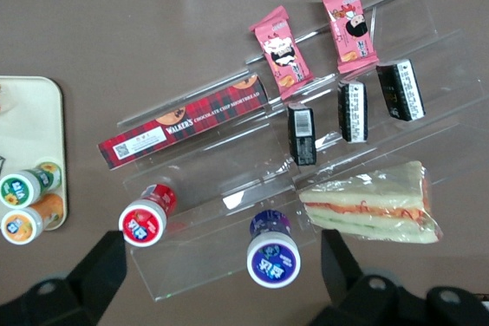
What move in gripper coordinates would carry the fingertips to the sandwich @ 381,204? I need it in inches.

Move 5.6 in right, 2.2 in down and 6.8 in forward.

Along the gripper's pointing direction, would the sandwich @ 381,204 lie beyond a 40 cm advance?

No.

